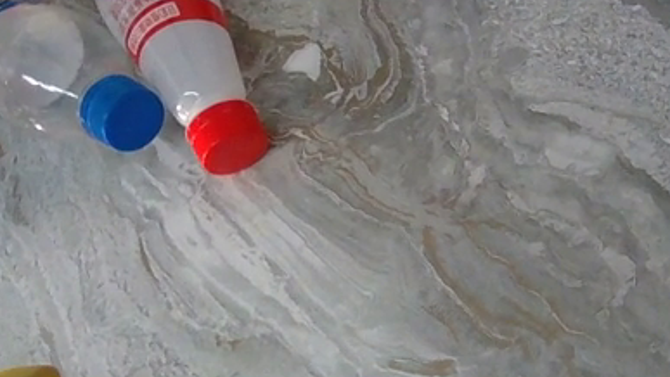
The blue-capped bottle is the target. Which way does the red cap at (227,135) have to move in the image to reach it, right or left? Answer: left
what move in the camera's directions, left/right, up/down and forward/back, gets the red cap at (227,135) to where the blue cap at (120,109) is? Report lengths in mm. Positive means right and down and forward. Answer: -47, -11, +9
To get to the red cap at (227,135), does the blue-capped bottle need to travel up or down in the frame? Answer: down
if the fingers only open to 20 mm, is the blue cap at (120,109) too wide for them? Reply YES or NO. Answer: YES
The red cap at (227,135) narrower than 13 mm? Reply YES or NO. Answer: NO
